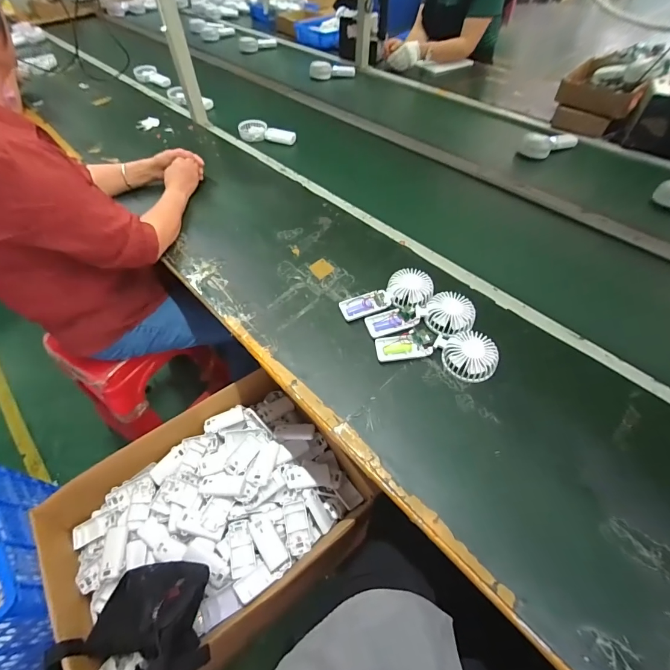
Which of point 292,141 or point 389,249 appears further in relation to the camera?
point 292,141

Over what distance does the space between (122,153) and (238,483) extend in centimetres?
99.5

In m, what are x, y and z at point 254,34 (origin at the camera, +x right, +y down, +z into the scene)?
(-0.387, -1.447, 1.721)

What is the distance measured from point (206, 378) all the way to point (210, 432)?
0.366 m

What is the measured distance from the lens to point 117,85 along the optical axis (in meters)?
1.320

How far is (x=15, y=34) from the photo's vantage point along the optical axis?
5.445 ft

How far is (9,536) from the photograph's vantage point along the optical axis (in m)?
0.807

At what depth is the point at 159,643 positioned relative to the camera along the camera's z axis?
0.483 meters

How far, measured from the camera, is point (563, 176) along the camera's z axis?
1.022 metres

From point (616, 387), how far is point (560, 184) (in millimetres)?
747

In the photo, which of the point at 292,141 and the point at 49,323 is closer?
the point at 49,323

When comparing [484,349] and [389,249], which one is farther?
[389,249]

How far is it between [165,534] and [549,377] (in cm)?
77.2

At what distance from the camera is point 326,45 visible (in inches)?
61.44

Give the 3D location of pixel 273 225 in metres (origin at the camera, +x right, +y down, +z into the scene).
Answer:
(-0.143, -0.255, 0.834)

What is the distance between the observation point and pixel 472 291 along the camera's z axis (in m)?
0.661

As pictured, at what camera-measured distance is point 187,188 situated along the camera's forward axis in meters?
0.885

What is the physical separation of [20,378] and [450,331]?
155.1 centimetres

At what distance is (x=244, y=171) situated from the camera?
3.247 feet

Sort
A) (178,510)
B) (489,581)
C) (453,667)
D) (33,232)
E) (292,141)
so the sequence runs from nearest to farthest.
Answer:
(489,581) → (453,667) → (33,232) → (178,510) → (292,141)

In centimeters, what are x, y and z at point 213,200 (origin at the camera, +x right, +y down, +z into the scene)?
(-30.6, -33.9, 90.0)

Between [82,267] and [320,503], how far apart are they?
67.7cm

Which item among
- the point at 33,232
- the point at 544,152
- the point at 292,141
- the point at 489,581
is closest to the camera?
the point at 489,581
